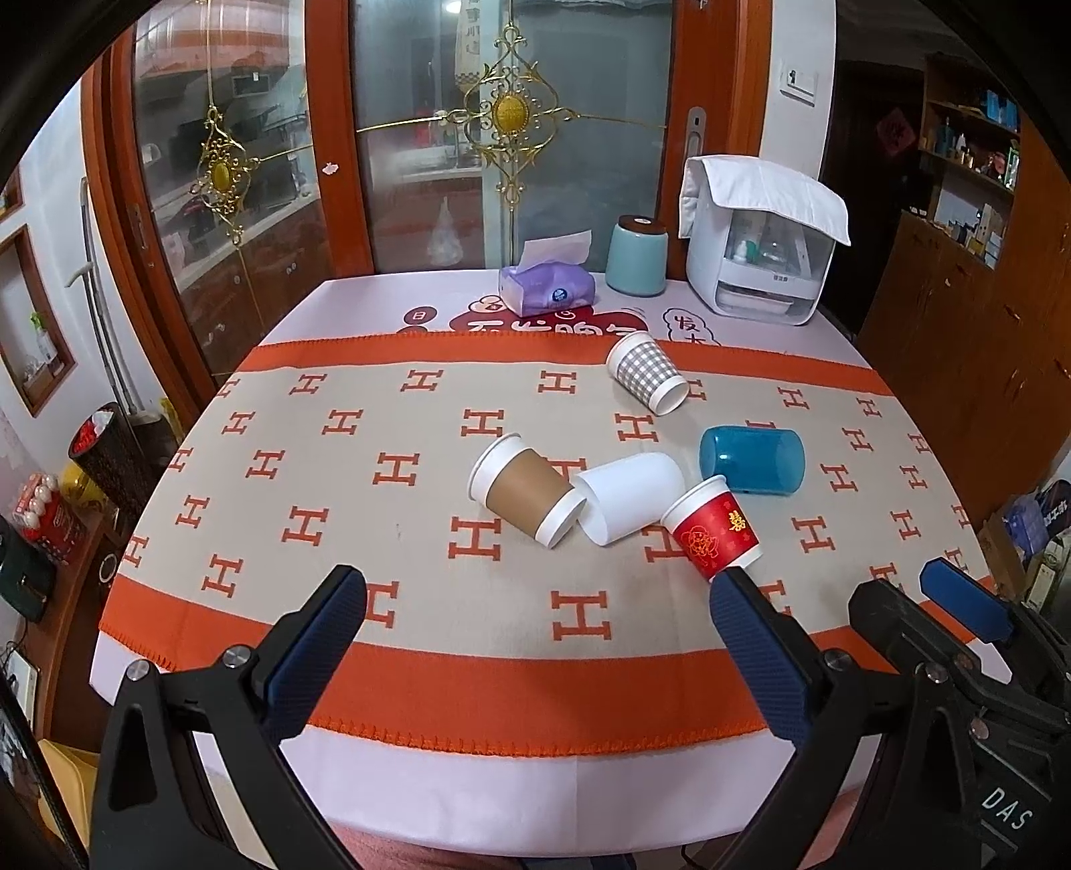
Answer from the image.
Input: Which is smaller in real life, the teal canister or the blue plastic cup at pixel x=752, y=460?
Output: the blue plastic cup
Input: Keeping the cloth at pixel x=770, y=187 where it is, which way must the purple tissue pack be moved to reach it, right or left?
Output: right
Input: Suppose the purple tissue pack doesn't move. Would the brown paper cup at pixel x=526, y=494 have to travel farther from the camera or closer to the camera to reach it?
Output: farther
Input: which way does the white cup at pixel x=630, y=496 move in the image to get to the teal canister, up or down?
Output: up
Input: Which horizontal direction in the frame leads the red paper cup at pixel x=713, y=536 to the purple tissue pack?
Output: left
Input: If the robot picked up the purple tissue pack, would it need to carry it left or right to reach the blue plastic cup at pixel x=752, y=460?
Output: right
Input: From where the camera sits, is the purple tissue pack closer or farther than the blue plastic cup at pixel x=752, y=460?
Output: farther
